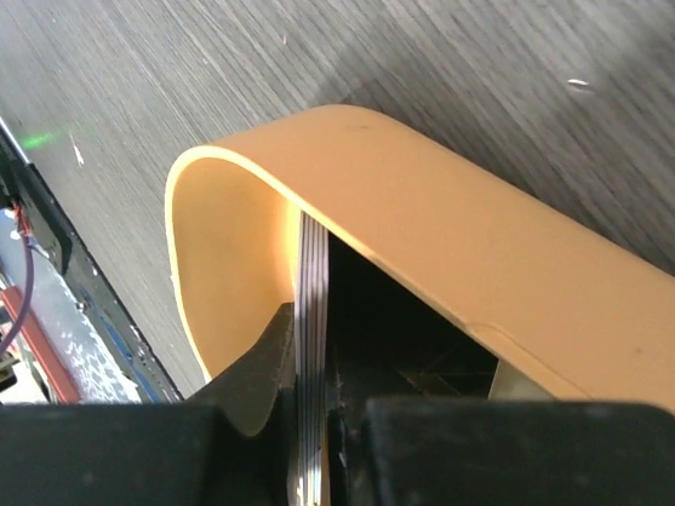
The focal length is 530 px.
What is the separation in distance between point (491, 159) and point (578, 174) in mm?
18

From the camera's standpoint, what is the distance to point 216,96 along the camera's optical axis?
17.3 cm

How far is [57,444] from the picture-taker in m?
0.032

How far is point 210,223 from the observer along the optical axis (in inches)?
5.42

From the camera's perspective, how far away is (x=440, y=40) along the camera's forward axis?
10.6 centimetres

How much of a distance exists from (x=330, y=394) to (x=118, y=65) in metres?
0.186

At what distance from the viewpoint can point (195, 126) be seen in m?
0.191

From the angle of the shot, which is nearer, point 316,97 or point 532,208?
point 532,208

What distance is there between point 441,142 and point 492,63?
0.021m

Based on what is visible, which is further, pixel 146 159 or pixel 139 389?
pixel 139 389

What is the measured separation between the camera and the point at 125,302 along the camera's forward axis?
37.4cm

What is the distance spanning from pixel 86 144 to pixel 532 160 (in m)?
0.261

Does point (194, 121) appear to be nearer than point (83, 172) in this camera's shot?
Yes

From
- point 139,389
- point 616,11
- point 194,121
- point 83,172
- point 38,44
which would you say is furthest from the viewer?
point 139,389

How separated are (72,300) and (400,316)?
17.87 inches

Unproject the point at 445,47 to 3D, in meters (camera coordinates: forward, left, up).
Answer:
(0.106, -0.022, 0.042)

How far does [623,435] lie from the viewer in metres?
0.033

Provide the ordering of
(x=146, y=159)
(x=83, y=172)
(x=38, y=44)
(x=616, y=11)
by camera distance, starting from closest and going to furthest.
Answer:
(x=616, y=11) → (x=146, y=159) → (x=38, y=44) → (x=83, y=172)

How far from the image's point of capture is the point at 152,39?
187mm

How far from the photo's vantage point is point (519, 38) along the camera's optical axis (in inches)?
3.73

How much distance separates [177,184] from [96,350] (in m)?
0.456

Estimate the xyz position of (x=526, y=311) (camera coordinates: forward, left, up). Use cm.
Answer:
(7.6, -2.7, -0.8)

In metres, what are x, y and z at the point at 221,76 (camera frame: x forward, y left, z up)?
(0.167, 0.037, 0.057)
